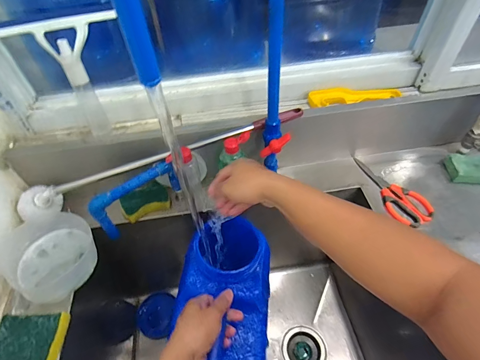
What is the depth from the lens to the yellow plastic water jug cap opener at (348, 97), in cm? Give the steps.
Opposite edges: (307, 99), (398, 89)
Real size across the view ~ 20.5 cm
Apparent size = sqrt((398 - 307)**2 + (99 - 89)**2) = 92 px
Focal length ~ 300 px
Depth = focal length * real size / apparent size = 300 * 20.5 / 92 = 66.8 cm
